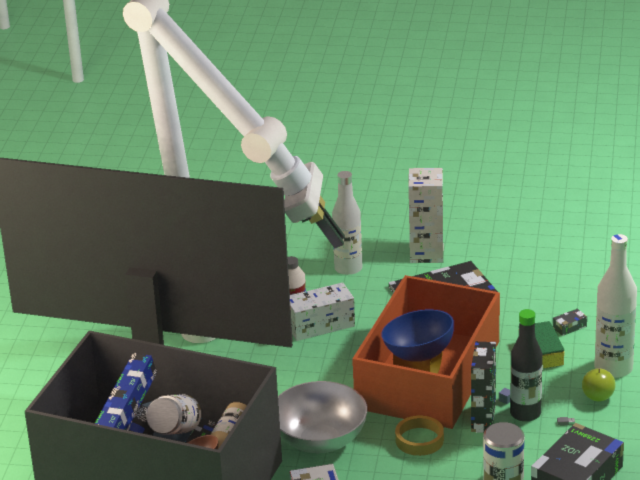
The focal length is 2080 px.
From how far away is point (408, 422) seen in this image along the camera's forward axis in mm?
3967

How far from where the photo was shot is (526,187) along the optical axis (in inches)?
184.89

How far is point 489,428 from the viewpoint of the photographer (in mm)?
3795

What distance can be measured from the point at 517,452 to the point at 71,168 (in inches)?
38.52

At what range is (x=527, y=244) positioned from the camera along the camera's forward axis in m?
4.500

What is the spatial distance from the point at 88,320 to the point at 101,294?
0.075 metres

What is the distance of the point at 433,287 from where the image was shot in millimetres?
4188

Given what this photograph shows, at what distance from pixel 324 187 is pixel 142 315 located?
0.850 m

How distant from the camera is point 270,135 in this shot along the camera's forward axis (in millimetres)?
3829

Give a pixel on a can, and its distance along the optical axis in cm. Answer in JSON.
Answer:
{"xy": [503, 452], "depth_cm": 375.8}

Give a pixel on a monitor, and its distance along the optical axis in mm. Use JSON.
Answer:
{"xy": [146, 251], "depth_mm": 3951}

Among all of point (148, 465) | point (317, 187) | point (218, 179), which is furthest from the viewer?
point (218, 179)

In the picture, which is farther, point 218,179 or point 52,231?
point 218,179

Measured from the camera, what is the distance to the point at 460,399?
399.3 centimetres

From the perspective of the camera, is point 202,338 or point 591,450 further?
point 202,338

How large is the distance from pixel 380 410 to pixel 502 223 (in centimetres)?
72.4

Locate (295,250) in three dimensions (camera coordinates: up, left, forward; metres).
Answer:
(-0.023, 0.053, 4.518)

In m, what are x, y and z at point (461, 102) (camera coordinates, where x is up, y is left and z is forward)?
(0.332, -0.342, 5.035)

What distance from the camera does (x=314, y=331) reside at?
13.906 feet
